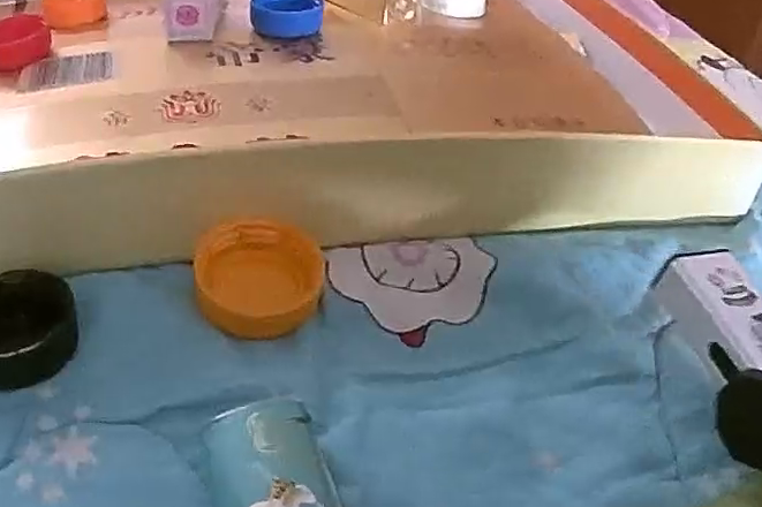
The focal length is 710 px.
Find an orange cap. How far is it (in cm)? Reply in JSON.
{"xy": [259, 277], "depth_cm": 16.7}
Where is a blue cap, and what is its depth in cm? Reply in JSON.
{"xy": [285, 12], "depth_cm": 27.4}
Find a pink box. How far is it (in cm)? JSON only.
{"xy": [193, 2], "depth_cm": 25.1}
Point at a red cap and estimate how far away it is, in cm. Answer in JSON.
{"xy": [14, 43], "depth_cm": 23.7}
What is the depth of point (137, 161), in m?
0.15
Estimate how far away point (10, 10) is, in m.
0.30
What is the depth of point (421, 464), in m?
0.14
